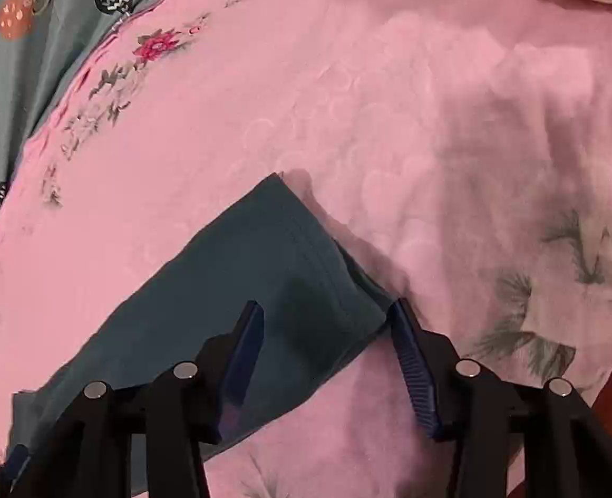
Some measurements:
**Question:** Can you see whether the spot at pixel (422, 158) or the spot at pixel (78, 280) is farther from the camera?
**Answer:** The spot at pixel (78, 280) is deeper.

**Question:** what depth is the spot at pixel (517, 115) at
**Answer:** Approximately 0.113 m.

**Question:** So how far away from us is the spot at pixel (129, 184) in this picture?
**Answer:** Somewhere near 0.251 m.

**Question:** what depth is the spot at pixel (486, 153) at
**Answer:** Looks like 0.119 m.

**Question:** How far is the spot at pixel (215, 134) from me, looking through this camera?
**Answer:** Roughly 0.220 m.

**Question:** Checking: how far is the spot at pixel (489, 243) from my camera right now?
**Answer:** Depth: 0.105 m.

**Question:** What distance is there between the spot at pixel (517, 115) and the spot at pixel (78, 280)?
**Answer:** ~0.350 m

